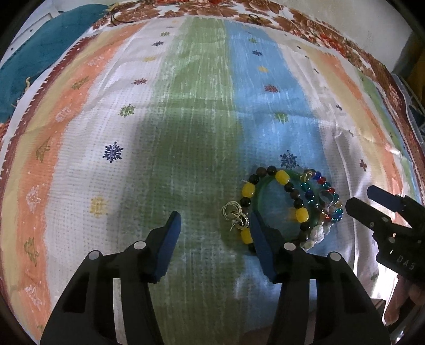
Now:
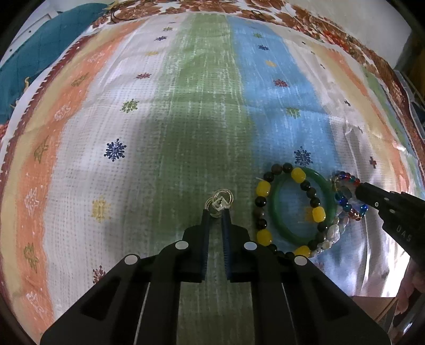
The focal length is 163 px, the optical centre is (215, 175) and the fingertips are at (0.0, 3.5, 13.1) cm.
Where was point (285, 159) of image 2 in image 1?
[271, 162]
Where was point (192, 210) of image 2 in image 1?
[182, 207]
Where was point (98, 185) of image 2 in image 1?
[97, 184]
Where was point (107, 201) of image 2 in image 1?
[104, 199]
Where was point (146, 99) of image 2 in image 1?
[142, 105]
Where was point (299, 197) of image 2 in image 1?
[283, 197]
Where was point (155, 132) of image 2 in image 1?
[150, 136]
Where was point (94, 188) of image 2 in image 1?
[93, 186]
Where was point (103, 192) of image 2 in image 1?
[101, 190]
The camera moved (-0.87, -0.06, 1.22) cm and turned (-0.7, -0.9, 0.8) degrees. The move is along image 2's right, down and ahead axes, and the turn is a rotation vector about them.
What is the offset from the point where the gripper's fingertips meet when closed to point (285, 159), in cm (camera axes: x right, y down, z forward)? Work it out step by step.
In image 1: (271, 162)
Lens distortion: too large to triangulate
Depth ~ 15.0 cm
Right of the camera ~ 6.9 cm
Down from the camera ~ -1.6 cm
From the fingertips = (right, down, depth) - fingertips = (6.9, -1.6, 15.0) - (0.0, 3.5, 13.1) = (6.9, -5.1, 1.9) cm
If I closed now, would that point be between the fingertips? no
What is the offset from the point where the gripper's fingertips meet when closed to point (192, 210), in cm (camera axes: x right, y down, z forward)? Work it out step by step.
In image 1: (182, 207)
Lens distortion: small
Without the rotation = (182, 207) rotated by (0.7, 0.9, -0.8) degrees = (185, 205)
Shift in x = 185 - 192 = -7 px, too small to triangulate
Depth ~ 12.3 cm
Right of the camera ~ -1.7 cm
Down from the camera ~ 2.8 cm
From the fingertips = (right, down, depth) - fingertips = (-1.7, 2.8, 12.3) - (0.0, 3.5, 13.1) = (-1.7, -0.7, -0.8) cm
If I closed now, would that point be between the fingertips? yes
